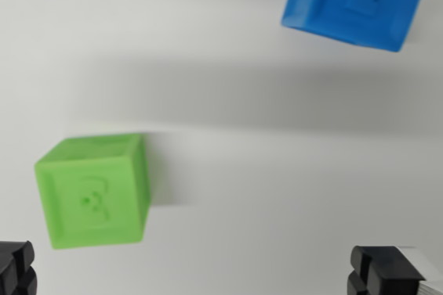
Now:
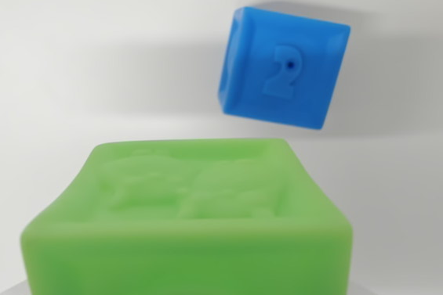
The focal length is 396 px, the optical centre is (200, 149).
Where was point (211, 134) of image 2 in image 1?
[268, 65]
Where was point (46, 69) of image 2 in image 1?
out of view
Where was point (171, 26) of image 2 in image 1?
out of view
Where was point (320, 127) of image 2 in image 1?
[397, 50]
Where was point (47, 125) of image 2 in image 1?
[102, 41]
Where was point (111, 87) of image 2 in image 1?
[173, 5]
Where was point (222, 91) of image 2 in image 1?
[293, 11]
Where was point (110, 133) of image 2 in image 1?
[166, 55]
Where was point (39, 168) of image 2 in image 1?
[89, 87]
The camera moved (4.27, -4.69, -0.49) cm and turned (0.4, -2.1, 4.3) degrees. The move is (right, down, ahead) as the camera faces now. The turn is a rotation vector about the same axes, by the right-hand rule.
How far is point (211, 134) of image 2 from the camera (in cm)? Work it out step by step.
Match in image 1: (268, 65)
Lens distortion: small
Without the rotation = (268, 65) rotated by (-0.4, 2.1, -4.3) degrees = (276, 62)
Parallax in y = 62 − 134 = -72 px
Pixels from centre = 62 − 149 = -87 px
Depth = (focal length × move down − pixels from centre × move ahead) ÷ parallax = (396 × (-4.69) − (-87) × (-0.49)) ÷ (-72) = (-1857.24 − 42.63) ÷ (-72) = -1899.87 ÷ (-72) = 26.4 cm
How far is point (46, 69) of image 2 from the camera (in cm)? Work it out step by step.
Match in image 1: out of view, so can't triangulate
Depth ≈ 25.2 cm
